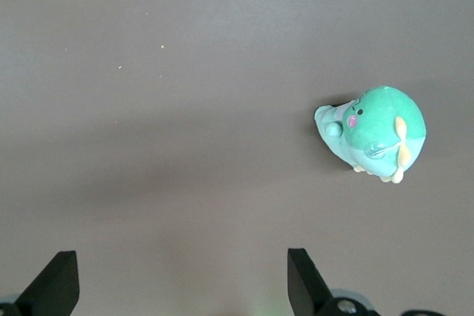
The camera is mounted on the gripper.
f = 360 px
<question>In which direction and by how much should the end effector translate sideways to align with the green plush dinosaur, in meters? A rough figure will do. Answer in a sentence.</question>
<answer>It comes to 0.23 m right.</answer>
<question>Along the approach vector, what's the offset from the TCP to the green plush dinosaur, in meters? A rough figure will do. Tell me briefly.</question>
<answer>0.30 m ahead.</answer>
